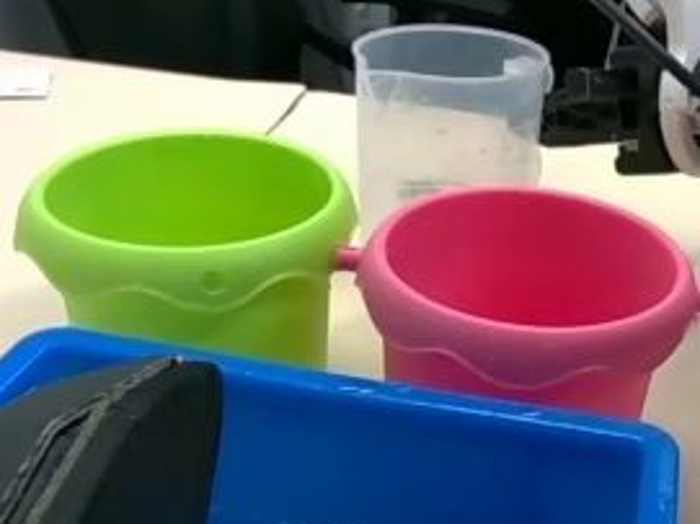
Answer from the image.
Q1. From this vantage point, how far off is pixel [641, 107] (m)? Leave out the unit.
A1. 0.451

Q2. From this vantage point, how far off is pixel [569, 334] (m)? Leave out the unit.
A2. 0.307

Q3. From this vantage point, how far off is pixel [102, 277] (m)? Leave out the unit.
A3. 0.353

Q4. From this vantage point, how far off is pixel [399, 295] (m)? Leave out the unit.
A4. 0.334

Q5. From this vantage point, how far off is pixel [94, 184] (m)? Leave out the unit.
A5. 0.417

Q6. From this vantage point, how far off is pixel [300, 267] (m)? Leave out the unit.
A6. 0.358

